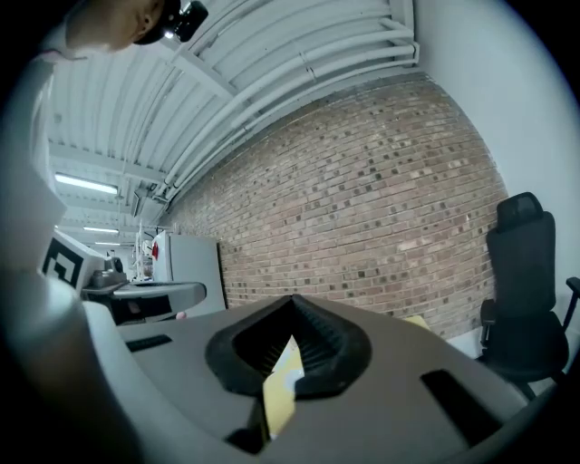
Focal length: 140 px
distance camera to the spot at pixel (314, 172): 40 in
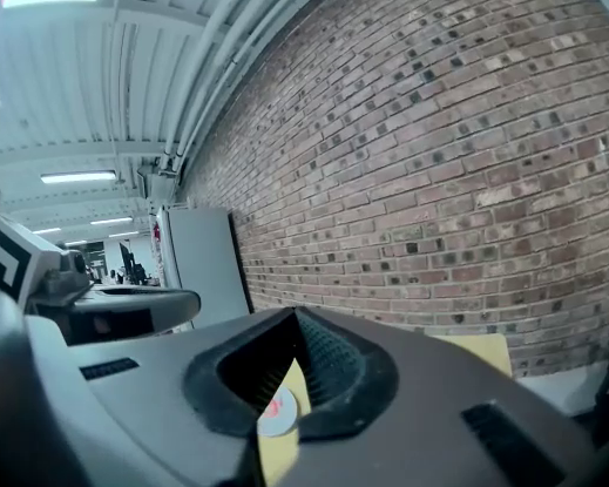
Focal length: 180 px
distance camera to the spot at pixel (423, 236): 23 in
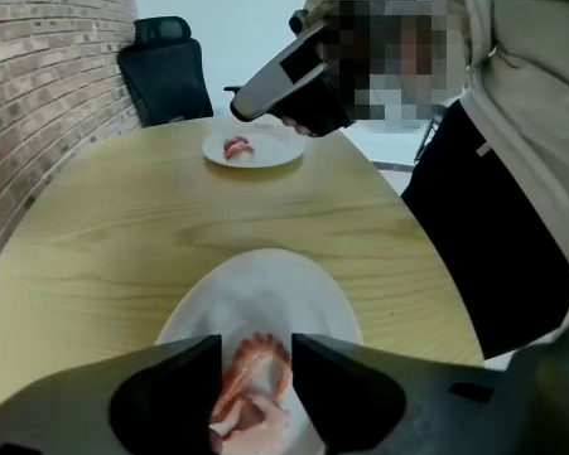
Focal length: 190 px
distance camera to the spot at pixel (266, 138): 12 in
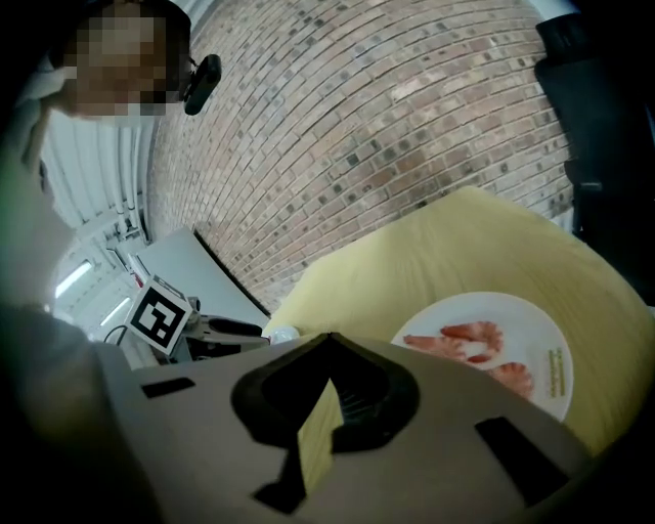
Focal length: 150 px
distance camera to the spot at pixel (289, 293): 46 in
